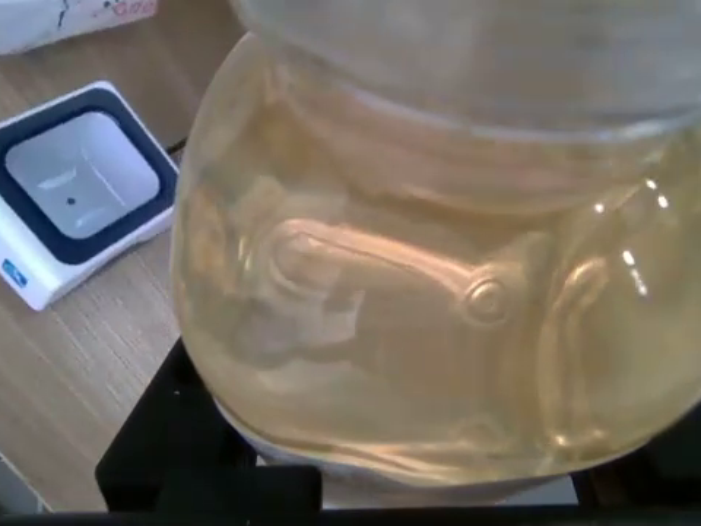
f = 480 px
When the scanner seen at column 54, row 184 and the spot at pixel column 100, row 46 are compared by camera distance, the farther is the spot at pixel column 100, row 46.
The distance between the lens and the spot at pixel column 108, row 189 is 27 cm.
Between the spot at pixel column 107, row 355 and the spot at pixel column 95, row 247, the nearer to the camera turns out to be the spot at pixel column 95, row 247.
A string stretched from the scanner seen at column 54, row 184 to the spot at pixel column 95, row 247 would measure 4 cm.
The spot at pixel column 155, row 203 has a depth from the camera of 28 cm.
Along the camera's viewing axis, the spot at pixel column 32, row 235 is 25 cm out.
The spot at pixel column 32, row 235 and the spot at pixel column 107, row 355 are 10 cm apart.
